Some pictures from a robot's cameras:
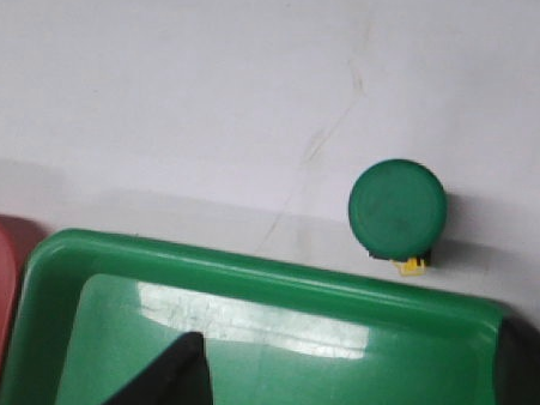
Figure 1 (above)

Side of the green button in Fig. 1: right.
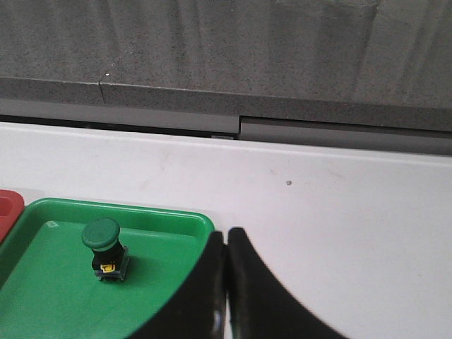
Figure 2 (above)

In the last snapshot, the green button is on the left.
